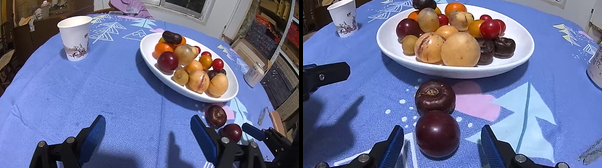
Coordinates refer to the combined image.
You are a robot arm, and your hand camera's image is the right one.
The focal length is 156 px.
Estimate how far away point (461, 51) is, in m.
0.162
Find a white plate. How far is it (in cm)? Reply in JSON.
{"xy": [522, 57], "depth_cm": 16.8}
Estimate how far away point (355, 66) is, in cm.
22.1
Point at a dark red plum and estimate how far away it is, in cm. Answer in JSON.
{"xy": [437, 133], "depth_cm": 11.4}
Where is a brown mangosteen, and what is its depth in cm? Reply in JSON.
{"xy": [435, 96], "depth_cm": 15.3}
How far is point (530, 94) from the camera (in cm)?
18.1
